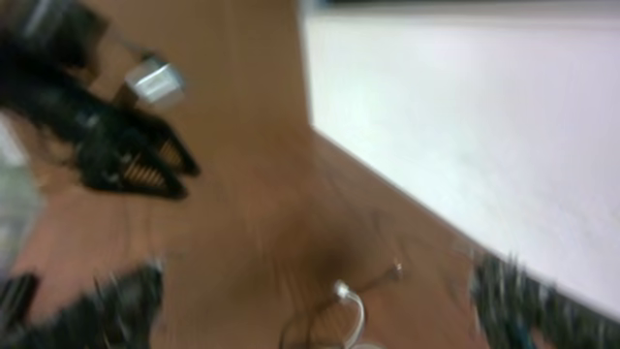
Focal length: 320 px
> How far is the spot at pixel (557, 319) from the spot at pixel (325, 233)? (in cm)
About 56.1 cm apart.
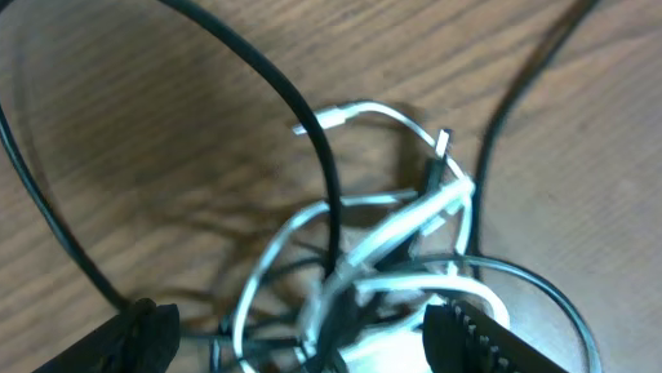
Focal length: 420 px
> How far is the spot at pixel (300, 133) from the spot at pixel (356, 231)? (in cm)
About 5.3 cm apart.
